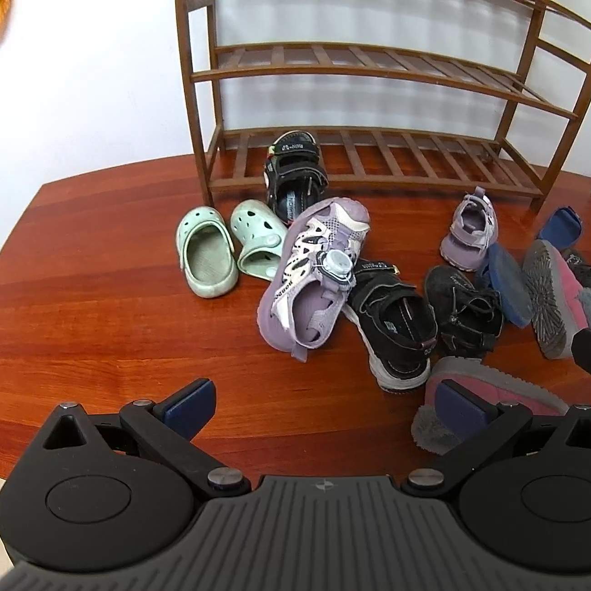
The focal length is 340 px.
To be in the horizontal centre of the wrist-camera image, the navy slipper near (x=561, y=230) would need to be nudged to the left.
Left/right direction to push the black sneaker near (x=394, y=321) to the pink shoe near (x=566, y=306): right.
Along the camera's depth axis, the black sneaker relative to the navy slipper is closer.
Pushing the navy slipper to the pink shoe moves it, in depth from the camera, closer
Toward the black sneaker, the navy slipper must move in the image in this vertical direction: down.
